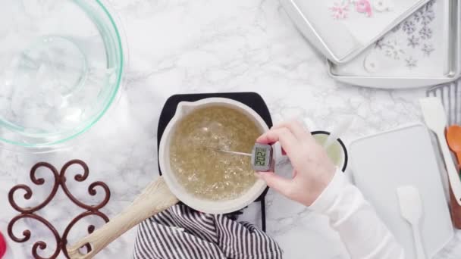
Question: please estimate depth for the spot at (10, 87)
(in meters)
Answer: 1.30 m

Question: Farther one, the spot at (296, 138) or the spot at (416, 216)?
Answer: the spot at (416, 216)

Question: So how much further back is the spot at (147, 151) than the thermometer probe at pixel (258, 157), then, in meters?
Answer: 0.19 m

Question: What's the distance to the shirt cuff from the camera position, in meters?
Answer: 1.12 m

Question: how far the thermometer probe at pixel (258, 157) from the shirt cuff at pixel (330, 192)
(in meters)
Answer: 0.13 m

